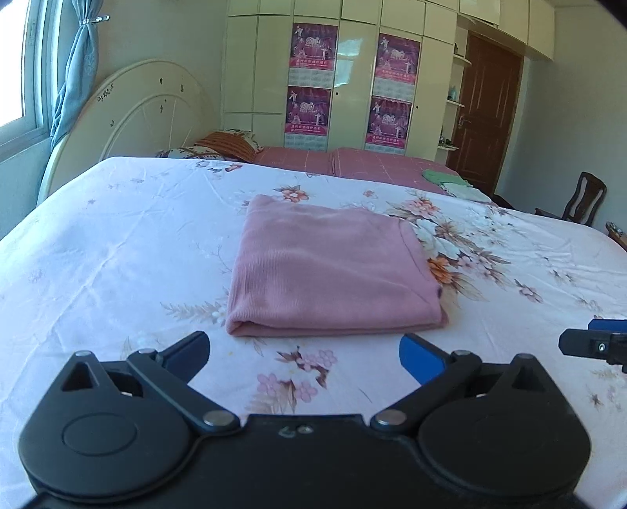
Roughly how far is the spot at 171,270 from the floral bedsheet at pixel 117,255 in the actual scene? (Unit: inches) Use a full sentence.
The straight-line distance between the spot at 171,270 and the floral bedsheet at pixel 117,255 is 3.9 in.
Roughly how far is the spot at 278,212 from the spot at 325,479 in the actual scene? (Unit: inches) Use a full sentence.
The straight-line distance between the spot at 278,212 and the spot at 325,479 is 15.6 in.
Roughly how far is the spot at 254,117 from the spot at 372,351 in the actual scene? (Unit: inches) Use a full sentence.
The straight-line distance between the spot at 254,117 and the spot at 372,351 is 99.8 in.
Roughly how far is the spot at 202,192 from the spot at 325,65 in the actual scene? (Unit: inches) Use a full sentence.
The straight-line distance between the spot at 202,192 and the spot at 325,65 is 87.0 in.
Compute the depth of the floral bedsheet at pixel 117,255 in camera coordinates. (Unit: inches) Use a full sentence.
The estimated depth of the floral bedsheet at pixel 117,255 from the camera is 14.0 in.
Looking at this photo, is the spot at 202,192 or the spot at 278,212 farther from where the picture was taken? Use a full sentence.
Of the spot at 202,192 and the spot at 278,212, the camera is farther from the spot at 202,192.
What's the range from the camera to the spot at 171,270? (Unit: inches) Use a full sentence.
The estimated depth of the spot at 171,270 from the camera is 13.8 in.
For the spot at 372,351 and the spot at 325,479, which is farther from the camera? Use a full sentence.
Depth comparison of the spot at 372,351 and the spot at 325,479: the farther is the spot at 372,351.
